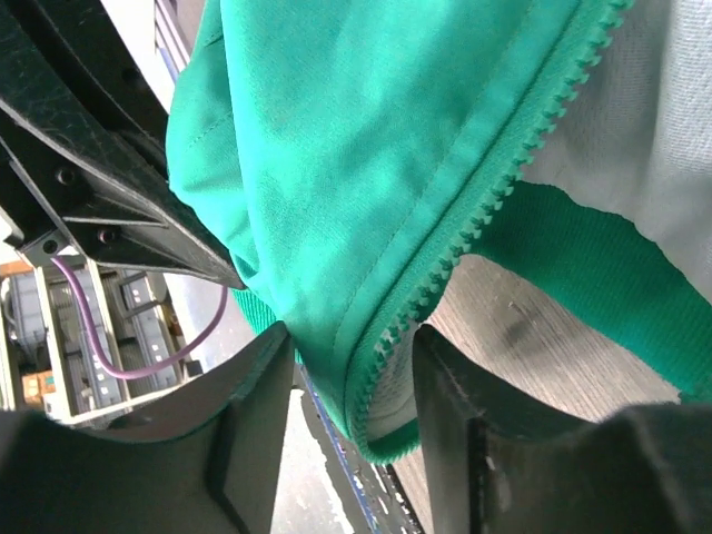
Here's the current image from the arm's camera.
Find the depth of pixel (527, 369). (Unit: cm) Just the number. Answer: 20.1
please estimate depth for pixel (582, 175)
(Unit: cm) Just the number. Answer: 16.0
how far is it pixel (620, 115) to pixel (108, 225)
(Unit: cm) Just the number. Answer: 19.1
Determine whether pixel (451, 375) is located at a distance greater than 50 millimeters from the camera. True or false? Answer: true
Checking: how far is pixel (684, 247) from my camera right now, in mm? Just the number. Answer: 138
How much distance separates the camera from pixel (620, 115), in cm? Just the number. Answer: 14.2
